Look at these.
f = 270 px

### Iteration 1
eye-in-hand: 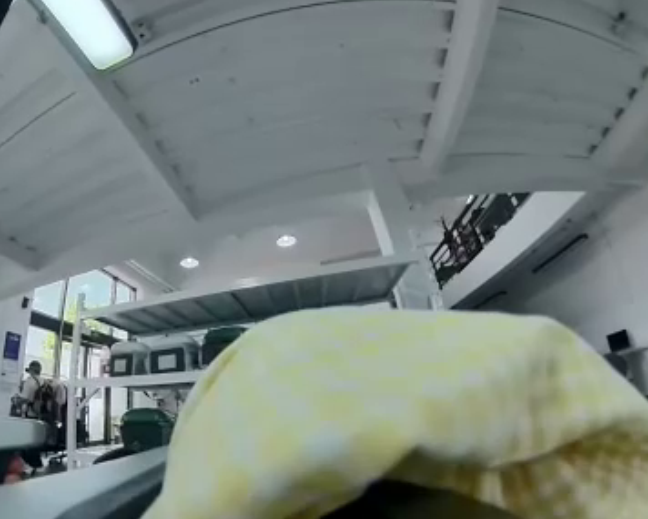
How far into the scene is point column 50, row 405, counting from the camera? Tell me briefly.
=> Looks like 2.58 m.
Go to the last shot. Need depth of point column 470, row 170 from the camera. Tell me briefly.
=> Depth: 2.36 m.
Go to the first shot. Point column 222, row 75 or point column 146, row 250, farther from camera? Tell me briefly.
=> Probably point column 146, row 250.

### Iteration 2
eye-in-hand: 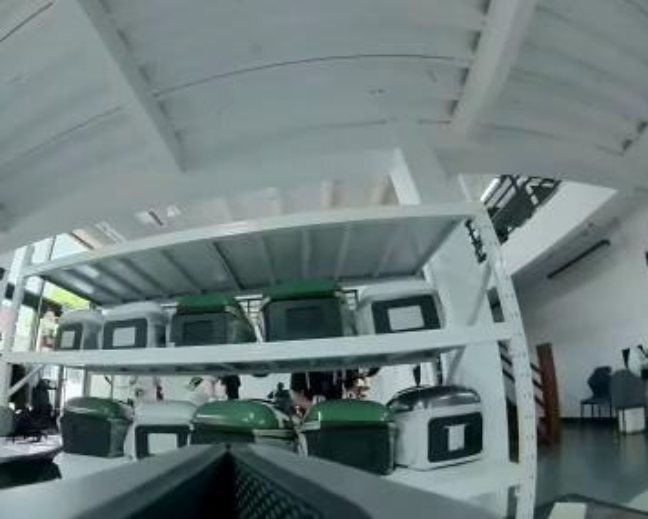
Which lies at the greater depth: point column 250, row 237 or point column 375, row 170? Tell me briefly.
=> That's point column 375, row 170.
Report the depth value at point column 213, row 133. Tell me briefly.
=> Maybe 1.74 m.
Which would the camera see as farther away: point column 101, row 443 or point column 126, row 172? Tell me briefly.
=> Point column 126, row 172 is further.
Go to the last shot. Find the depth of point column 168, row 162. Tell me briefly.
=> Point column 168, row 162 sits about 1.62 m away.
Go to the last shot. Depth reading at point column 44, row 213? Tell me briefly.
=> Roughly 1.65 m.
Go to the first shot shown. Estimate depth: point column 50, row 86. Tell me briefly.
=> It's 0.96 m away.
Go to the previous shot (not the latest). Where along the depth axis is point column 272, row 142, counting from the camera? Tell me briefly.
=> Somewhere near 1.93 m.
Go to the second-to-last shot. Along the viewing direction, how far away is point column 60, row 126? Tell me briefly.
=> About 1.18 m.
